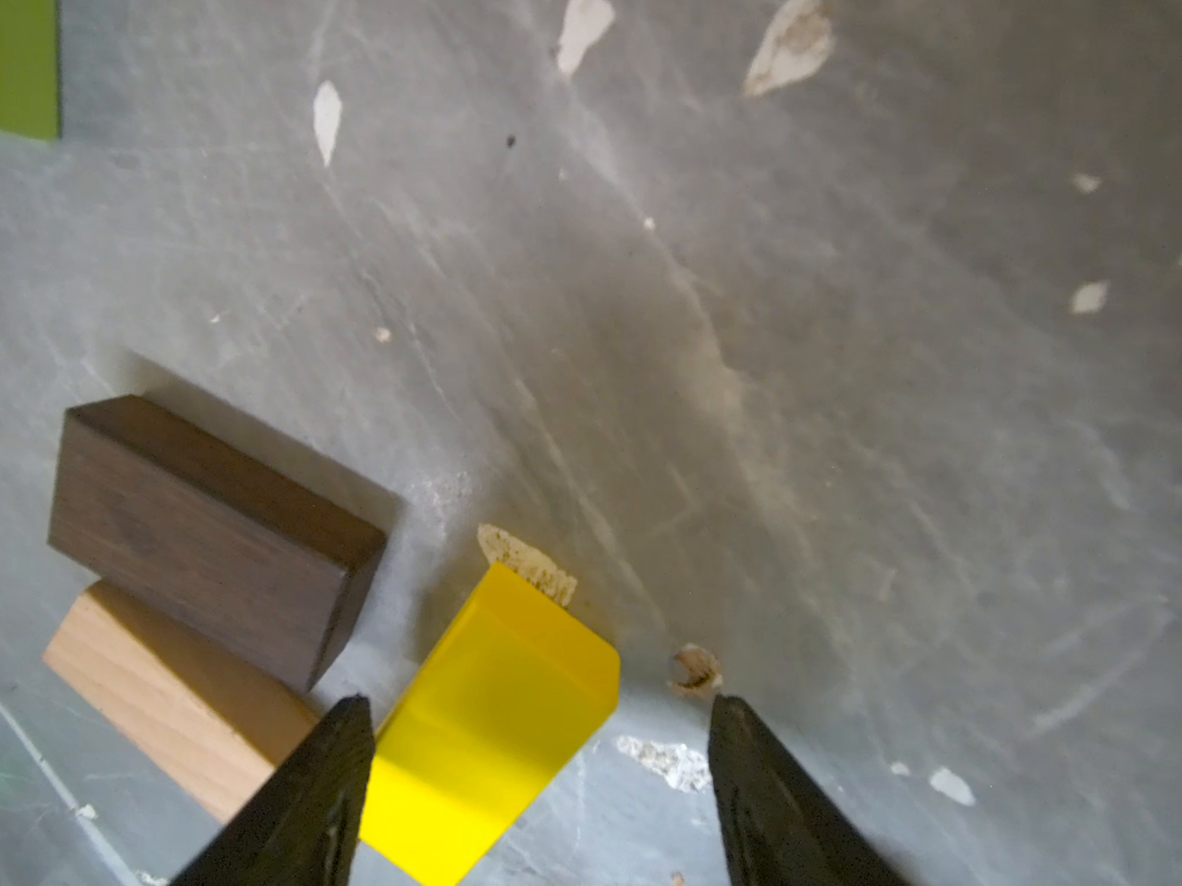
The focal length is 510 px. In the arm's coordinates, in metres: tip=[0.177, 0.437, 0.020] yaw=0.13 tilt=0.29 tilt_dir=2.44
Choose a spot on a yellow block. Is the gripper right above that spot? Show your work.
Yellow block: pixel (497, 723)
Going straight down, the gripper lands at: (533, 725)
Error right in the picture ≈ -0.005 m
Error up in the picture ≈ 0.005 m
Picture right, in the arm's axes = (cos(yaw), sin(yaw)) = (cos(0.13), sin(0.13)) = (0.992, 0.130)
Picture up, in the arm's axes = (-sin(yaw), cos(yaw)) = (-0.130, 0.992)
Move = error right * picture right + error up * picture up = -0.005 * (0.992, 0.130) + 0.005 * (-0.130, 0.992) = (-0.006, 0.004) m
New position = tip + move = (0.177, 0.437) + (-0.006, 0.004) = (0.171, 0.441) m
Length of the move = sqrt((-0.006)^2 + 0.004^2) = 0.007 m
Lined up (within 0.02 m)? 0.007 < 0.02, so yes
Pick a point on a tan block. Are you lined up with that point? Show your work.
Tan block: pixel (164, 694)
Going straight down, the gripper lands at: (533, 725)
Error right in the picture ≈ -0.076 m
Error up in the picture ≈ -0.001 m
Picture right, in the arm's axes = (cos(yaw), sin(yaw)) = (cos(0.13), sin(0.13)) = (0.992, 0.130)
Picture up, in the arm's axes = (-sin(yaw), cos(yaw)) = (-0.130, 0.992)
Move = error right * picture right + error up * picture up = -0.076 * (0.992, 0.130) + (-0.001) * (-0.130, 0.992) = (-0.075, -0.011) m
New position = tip + move = (0.177, 0.437) + (-0.075, -0.011) = (0.102, 0.426) m
Length of the move = sqrt((-0.075)^2 + (-0.011)^2) = 0.076 m
Lined up (within 0.02 m)? 0.076 >= 0.02, so no
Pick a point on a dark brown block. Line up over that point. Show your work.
Dark brown block: pixel (212, 528)
Going straight down, the gripper lands at: (533, 725)
Error right in the picture ≈ -0.057 m
Error up in the picture ≈ 0.036 m
Picture right, in the arm's axes = (cos(yaw), sin(yaw)) = (cos(0.13), sin(0.13)) = (0.992, 0.130)
Picture up, in the arm's axes = (-sin(yaw), cos(yaw)) = (-0.130, 0.992)
Move = error right * picture right + error up * picture up = -0.057 * (0.992, 0.130) + 0.036 * (-0.130, 0.992) = (-0.061, 0.028) m
New position = tip + move = (0.177, 0.437) + (-0.061, 0.028) = (0.116, 0.465) m
Length of the move = sqrt((-0.061)^2 + 0.028^2) = 0.067 m
Lined up before the move (within 0.02 m)? 0.067 >= 0.02, so no
